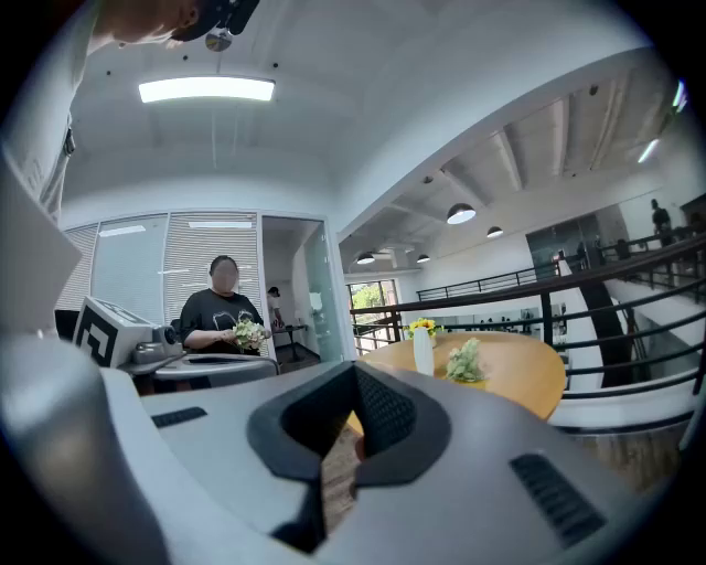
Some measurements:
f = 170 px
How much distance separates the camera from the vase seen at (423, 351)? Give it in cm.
~55.4 cm
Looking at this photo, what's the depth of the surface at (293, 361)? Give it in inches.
~128.0 in
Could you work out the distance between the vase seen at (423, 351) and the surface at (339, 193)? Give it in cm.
~247.8 cm
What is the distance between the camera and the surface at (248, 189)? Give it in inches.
~71.8 in
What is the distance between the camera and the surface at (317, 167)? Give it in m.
~2.422 m
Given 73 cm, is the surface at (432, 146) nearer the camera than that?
No
